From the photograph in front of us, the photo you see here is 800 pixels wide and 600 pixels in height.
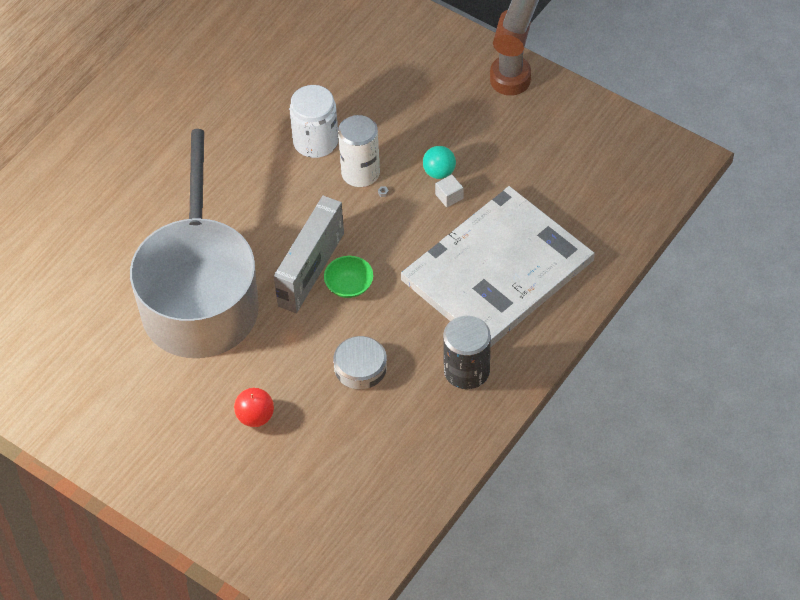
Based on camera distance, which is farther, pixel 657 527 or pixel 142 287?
pixel 657 527

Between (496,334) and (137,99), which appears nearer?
(496,334)

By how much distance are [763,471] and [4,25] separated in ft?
6.01

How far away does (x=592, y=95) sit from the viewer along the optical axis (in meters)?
3.52

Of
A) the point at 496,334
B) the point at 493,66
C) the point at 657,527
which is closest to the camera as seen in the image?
the point at 496,334

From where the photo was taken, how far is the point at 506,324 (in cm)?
322.7

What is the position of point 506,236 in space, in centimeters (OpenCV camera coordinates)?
(17.8, -10.6, 332.5)

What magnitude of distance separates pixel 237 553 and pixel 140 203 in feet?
2.29

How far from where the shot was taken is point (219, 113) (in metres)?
3.52

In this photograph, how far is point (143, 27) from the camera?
3.63 m

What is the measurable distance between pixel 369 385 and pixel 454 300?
8.16 inches

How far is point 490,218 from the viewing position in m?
3.35

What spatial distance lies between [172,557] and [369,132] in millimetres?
1075

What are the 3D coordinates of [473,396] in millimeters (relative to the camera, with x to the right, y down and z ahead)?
(117, 154, 3178)

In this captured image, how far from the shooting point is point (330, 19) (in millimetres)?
3638

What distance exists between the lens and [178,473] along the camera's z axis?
10.209 ft

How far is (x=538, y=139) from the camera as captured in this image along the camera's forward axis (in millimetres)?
3469

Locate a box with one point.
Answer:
[309,254]
